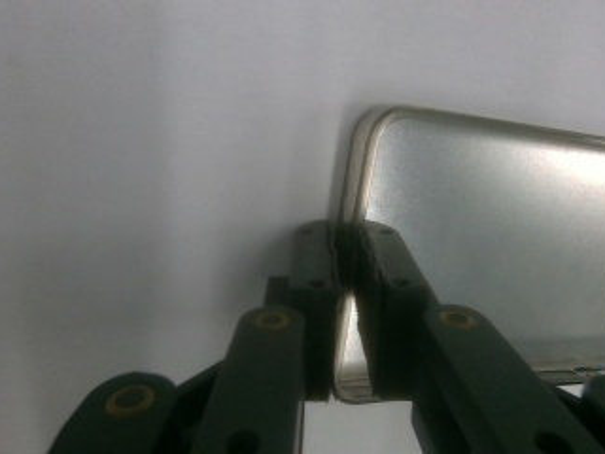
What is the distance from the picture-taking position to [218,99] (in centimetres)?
8.6

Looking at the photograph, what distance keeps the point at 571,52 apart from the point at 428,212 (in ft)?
0.167

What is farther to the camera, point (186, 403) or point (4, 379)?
point (4, 379)

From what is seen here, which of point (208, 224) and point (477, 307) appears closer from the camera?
point (208, 224)

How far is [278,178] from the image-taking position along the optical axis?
93 mm

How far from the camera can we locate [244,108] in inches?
3.31

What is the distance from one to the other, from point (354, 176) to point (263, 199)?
0.020 m

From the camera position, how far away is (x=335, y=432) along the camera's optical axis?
0.362 ft

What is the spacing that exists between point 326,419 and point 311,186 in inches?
2.40

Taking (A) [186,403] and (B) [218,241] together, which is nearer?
(A) [186,403]

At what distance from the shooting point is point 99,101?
7.8 cm

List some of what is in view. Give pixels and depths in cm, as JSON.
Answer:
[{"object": "grey phone case", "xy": [509, 246], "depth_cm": 10.7}]

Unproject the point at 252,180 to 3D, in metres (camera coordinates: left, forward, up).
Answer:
(0.011, 0.089, 0.010)

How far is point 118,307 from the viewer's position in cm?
8.2

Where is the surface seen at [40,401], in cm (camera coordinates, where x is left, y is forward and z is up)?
(5.8, 9.1, -3.9)

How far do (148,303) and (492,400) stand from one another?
0.064 metres

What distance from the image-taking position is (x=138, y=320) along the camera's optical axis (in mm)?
84

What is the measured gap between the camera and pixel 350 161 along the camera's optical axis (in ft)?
0.286
